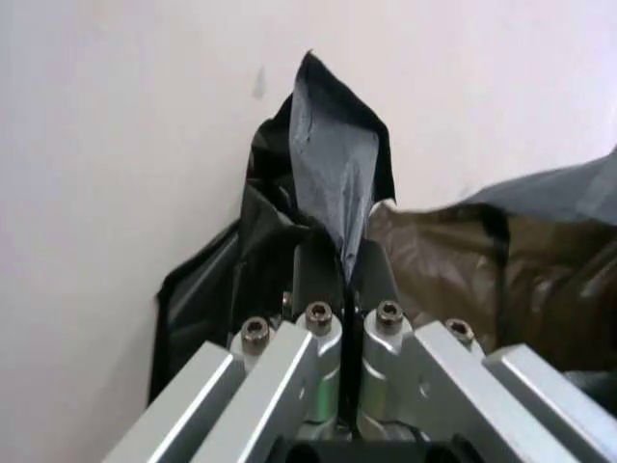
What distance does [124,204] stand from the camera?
0.357m

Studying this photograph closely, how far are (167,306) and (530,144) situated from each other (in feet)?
3.226

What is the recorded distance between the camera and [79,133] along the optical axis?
325 mm

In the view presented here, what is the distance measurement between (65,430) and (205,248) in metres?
0.217

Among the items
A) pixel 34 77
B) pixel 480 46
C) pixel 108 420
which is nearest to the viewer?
pixel 34 77

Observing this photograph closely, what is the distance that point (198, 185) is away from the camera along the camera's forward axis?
1.315 ft

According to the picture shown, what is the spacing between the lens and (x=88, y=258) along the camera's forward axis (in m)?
0.344

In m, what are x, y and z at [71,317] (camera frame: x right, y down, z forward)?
(-0.260, 0.070, 0.342)

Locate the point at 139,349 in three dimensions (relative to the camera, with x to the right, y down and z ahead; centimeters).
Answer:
(-20.8, 10.8, 38.6)

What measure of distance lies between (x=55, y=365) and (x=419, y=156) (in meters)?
0.630

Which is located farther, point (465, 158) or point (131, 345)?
point (465, 158)

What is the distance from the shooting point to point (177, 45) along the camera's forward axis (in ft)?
1.204

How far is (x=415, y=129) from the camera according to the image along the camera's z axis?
2.036ft

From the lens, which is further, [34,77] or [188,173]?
[188,173]

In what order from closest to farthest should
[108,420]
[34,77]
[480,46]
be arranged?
1. [34,77]
2. [108,420]
3. [480,46]

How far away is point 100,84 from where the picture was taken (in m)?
0.331

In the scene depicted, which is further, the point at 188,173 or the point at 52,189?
the point at 188,173

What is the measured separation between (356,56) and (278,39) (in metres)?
0.147

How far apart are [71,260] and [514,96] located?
3.177 ft

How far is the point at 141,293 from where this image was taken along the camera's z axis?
379 mm

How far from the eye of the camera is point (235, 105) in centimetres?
41.5

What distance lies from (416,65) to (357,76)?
0.156 metres

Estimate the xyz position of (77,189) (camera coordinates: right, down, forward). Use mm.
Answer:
(-245, -35, 331)
